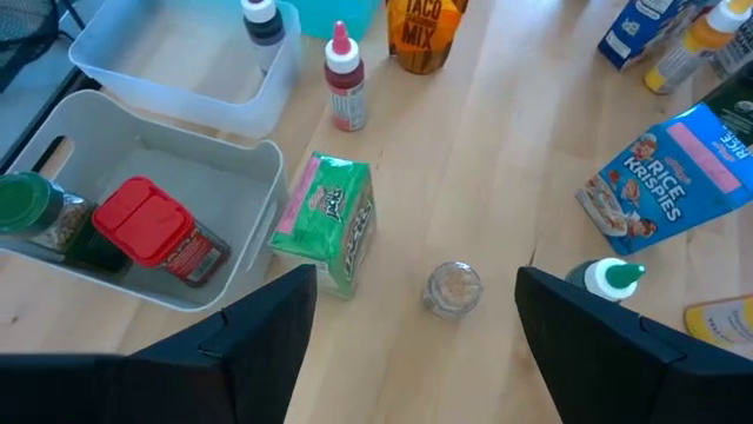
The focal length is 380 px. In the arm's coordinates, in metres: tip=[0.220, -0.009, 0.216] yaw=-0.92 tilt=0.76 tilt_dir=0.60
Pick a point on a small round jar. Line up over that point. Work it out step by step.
Small round jar: at (453, 289)
Where the gripper would land: (380, 347)
Error right in the image ≈ 0.051 m
Error up in the image ≈ 0.036 m
Image right, in the arm's axes = (cos(yaw), sin(yaw)) = (cos(-0.92), sin(-0.92)) = (0.606, -0.796)
Image up, in the arm's axes = (-sin(yaw), cos(yaw)) = (0.796, 0.606)
Move = error right * image right + error up * image up = 0.051 * (0.606, -0.796) + 0.036 * (0.796, 0.606) = (0.060, -0.019) m
Target = tip + move = (0.220, -0.009) + (0.060, -0.019) = (0.280, -0.028) m
Length of the move = sqrt(0.060^2 + (-0.019)^2) = 0.063 m
Lined up to begin with (within 0.02 m)? 0.063 >= 0.02, so no
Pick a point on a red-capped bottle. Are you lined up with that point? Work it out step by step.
Red-capped bottle: at (344, 65)
Where the gripper would land: (380, 347)
Error right in the image ≈ -0.034 m
Error up in the image ≈ 0.211 m
Image right, in the arm's axes = (cos(yaw), sin(yaw)) = (cos(-0.92), sin(-0.92)) = (0.606, -0.796)
Image up, in the arm's axes = (-sin(yaw), cos(yaw)) = (0.796, 0.606)
Move = error right * image right + error up * image up = -0.034 * (0.606, -0.796) + 0.211 * (0.796, 0.606) = (0.147, 0.155) m
Target = tip + move = (0.220, -0.009) + (0.147, 0.155) = (0.367, 0.146) m
Length of the move = sqrt(0.147^2 + 0.155^2) = 0.214 m
Lined up (within 0.02 m)? 0.214 >= 0.02, so no
